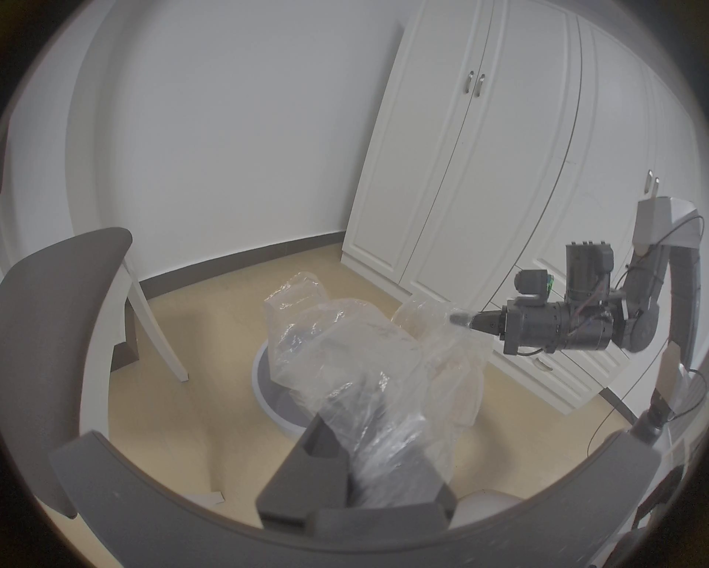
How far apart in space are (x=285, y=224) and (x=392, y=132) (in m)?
0.69

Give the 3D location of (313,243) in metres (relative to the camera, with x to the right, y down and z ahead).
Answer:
(-0.258, -0.259, 1.198)

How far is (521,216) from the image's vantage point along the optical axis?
20.88 inches

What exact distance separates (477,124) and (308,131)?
0.72m

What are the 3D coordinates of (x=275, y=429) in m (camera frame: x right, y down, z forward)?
(-0.200, 0.369, 0.394)

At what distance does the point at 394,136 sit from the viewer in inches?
28.14

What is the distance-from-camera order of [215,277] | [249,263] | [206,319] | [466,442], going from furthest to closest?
[249,263], [215,277], [206,319], [466,442]

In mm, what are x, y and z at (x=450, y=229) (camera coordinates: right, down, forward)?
(395, -222, 716)

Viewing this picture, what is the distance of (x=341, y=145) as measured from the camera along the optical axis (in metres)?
0.91

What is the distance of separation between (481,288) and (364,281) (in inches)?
23.38

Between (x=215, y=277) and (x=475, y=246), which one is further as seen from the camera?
(x=215, y=277)

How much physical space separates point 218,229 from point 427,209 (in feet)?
2.90

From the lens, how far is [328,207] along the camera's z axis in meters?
1.13

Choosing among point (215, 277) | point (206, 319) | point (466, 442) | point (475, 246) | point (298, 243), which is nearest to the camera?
point (466, 442)

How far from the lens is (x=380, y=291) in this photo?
1029 mm

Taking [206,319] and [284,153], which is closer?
[206,319]

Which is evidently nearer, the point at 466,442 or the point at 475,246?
the point at 466,442

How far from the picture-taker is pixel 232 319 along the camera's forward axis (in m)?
0.63

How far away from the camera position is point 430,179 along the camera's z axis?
696 mm

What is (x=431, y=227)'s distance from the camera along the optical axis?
763 mm

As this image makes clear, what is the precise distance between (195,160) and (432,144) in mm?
892

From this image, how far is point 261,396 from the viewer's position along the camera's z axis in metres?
0.26

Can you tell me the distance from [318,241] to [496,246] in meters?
0.99
